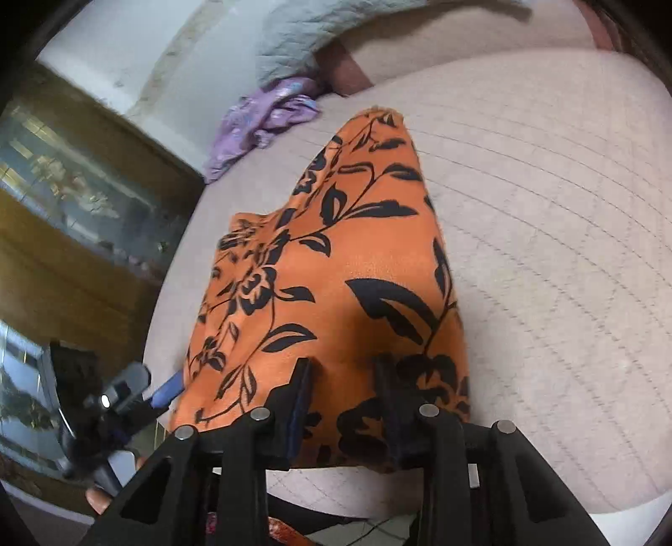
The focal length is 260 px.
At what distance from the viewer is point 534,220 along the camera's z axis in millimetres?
146

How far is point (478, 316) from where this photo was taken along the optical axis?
0.482ft

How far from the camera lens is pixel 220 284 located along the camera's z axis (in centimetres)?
24.3

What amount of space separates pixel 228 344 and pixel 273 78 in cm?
60.7

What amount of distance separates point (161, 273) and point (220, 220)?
64.9 centimetres

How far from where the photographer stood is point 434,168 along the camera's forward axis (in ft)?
0.734

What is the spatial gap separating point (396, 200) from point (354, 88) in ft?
1.806

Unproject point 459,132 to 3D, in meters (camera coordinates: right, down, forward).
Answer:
(0.134, -0.183, 0.225)

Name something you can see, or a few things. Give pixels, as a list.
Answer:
- wooden cabinet (83, 202)

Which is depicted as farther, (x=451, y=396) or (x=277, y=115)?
(x=277, y=115)

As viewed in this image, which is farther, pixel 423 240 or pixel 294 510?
pixel 294 510

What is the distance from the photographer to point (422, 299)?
121 millimetres

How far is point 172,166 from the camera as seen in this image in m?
0.933

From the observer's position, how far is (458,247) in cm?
17.6

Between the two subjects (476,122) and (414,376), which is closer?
(414,376)

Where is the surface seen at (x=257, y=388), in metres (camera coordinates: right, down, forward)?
(-0.043, 0.048, 0.120)

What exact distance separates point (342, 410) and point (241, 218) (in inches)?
11.21

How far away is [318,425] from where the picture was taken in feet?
0.342
